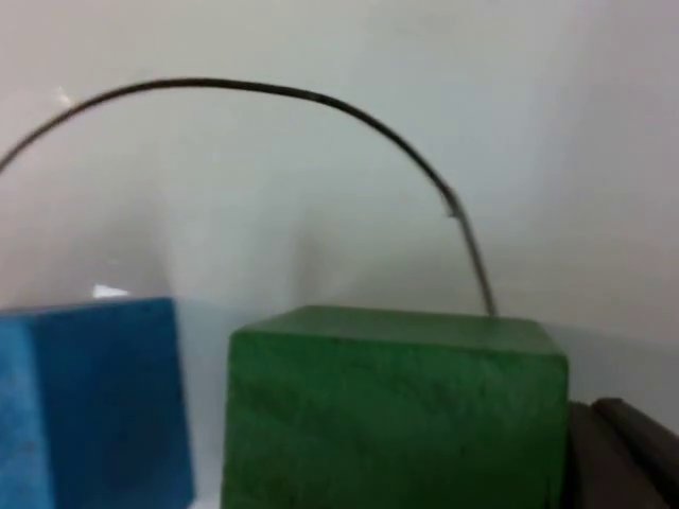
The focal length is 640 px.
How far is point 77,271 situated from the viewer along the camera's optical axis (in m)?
0.161

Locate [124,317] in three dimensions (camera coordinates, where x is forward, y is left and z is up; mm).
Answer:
(133, 44, -9)

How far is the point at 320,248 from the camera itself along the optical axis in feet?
0.484

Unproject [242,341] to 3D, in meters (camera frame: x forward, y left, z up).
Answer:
(0.098, 0.015, -0.010)

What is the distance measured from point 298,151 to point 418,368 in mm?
72

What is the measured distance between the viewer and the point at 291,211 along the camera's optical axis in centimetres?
14.9

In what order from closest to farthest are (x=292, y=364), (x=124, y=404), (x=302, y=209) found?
(x=292, y=364), (x=124, y=404), (x=302, y=209)

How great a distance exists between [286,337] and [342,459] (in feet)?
0.064

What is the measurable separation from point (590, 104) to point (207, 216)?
0.289ft

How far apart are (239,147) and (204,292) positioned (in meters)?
0.035

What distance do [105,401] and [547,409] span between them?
0.079 meters

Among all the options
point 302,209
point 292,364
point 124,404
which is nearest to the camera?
point 292,364

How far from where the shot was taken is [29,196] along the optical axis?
0.539 ft

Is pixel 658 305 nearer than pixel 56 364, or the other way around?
pixel 56 364

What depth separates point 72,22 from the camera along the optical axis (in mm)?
161

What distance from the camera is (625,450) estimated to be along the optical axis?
0.320 feet

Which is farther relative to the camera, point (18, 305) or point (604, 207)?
point (18, 305)

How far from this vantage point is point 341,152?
0.146 meters

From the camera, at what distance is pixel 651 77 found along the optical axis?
0.132 m

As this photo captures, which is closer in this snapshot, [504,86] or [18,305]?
[504,86]

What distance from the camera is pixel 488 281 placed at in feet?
0.458

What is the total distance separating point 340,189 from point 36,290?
82 millimetres

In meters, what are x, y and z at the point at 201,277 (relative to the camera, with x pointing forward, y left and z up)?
(0.154, 0.033, -0.001)
